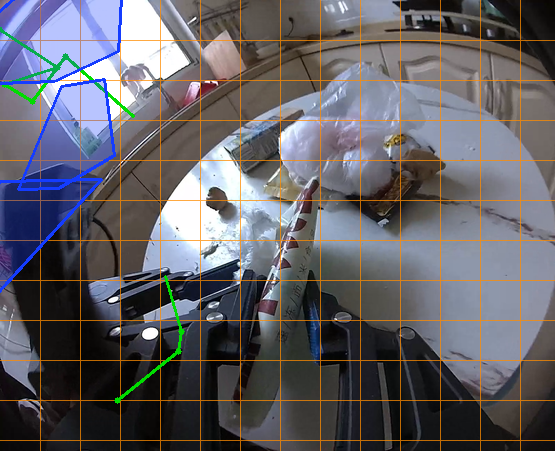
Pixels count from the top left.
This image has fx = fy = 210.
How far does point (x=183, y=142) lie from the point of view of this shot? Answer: 64 centimeters
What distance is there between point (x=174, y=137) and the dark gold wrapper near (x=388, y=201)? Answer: 69 centimeters
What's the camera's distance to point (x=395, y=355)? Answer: 6 centimeters
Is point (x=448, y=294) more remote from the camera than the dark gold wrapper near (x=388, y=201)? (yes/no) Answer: no
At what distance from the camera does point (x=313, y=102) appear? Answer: 38 centimeters
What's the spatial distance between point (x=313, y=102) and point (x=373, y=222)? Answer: 33 centimeters
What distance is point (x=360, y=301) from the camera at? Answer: 12 centimeters
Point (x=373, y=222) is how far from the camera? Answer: 16 centimeters
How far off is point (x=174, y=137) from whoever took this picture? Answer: 62 centimeters
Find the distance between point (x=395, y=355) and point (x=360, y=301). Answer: 7 centimeters
